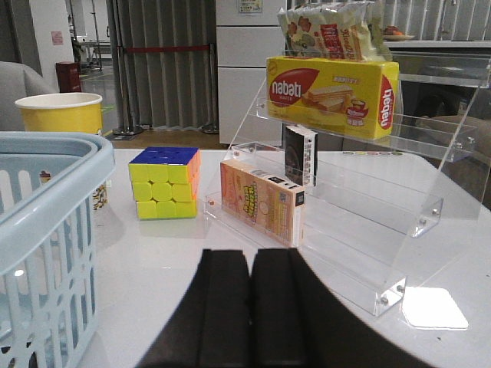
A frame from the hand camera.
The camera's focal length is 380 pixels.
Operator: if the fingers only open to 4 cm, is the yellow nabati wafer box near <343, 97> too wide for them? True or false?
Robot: true
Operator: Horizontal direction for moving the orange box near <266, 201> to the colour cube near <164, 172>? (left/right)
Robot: left
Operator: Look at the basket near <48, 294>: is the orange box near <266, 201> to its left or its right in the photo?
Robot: right
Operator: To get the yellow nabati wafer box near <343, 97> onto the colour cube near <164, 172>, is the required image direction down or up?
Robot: down
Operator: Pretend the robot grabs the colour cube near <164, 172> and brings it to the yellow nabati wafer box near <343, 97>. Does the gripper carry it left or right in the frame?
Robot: right
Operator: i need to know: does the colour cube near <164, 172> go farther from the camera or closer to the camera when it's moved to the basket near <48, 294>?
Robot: closer
